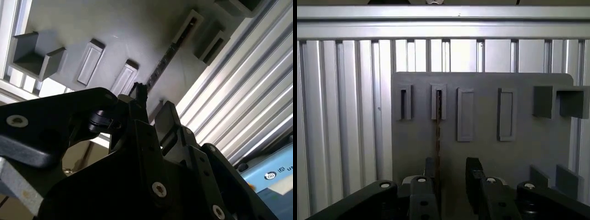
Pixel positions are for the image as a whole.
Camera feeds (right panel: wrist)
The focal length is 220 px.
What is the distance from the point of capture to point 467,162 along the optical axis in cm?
15.2

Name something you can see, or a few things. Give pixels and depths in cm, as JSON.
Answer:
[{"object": "tabletop", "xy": [324, 110], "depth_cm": 24.3}, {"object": "grey plate", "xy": [523, 150], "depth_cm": 25.6}]

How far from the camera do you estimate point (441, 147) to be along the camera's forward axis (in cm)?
24.9

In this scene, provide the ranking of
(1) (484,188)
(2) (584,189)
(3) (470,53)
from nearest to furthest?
(1) (484,188), (3) (470,53), (2) (584,189)

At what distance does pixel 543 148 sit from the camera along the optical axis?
0.26m

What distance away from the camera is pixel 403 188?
4.48 inches

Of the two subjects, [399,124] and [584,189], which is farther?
[584,189]

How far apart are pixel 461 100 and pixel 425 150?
2.74 inches

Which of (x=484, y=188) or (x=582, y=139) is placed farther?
(x=582, y=139)

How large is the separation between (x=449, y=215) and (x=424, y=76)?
164mm

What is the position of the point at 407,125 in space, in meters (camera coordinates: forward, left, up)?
(0.243, 0.040, -0.018)

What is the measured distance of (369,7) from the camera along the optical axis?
0.769ft

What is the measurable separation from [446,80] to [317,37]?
150mm

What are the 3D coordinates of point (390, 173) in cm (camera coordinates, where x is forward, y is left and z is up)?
(25.4, 6.2, -7.4)

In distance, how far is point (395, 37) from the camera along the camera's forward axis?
0.24 meters

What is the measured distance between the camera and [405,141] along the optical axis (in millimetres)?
245

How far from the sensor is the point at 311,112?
24.2cm

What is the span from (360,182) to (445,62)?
0.17m
